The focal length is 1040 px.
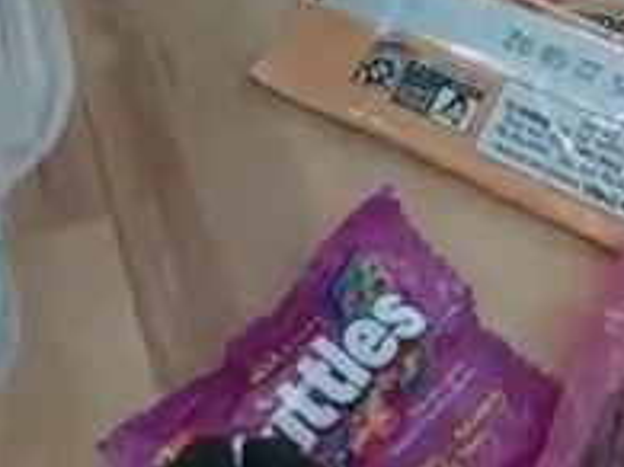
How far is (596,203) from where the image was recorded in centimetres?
23.6

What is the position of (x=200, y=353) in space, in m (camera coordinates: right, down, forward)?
(-0.024, 0.026, 0.218)

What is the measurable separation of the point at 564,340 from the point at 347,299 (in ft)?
0.15

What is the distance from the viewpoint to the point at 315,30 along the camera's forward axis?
0.805 feet

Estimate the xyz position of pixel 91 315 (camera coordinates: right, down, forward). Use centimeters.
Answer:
(-4.8, 1.8, 22.1)

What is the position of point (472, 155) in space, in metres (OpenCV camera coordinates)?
(0.034, -0.017, 0.236)

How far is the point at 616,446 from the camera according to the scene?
0.22 metres

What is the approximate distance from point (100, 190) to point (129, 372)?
0.04m

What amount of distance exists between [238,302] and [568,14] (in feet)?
0.32

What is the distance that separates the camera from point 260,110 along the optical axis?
240mm

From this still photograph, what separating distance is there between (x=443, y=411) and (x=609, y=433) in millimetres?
34

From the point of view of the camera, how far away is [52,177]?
0.762 ft

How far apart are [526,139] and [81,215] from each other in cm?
9.9

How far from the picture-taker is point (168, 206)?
23.1 centimetres

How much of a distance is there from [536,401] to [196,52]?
0.11 metres

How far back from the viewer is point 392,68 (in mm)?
241

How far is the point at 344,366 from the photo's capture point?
214 millimetres

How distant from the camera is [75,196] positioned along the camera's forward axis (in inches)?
9.08
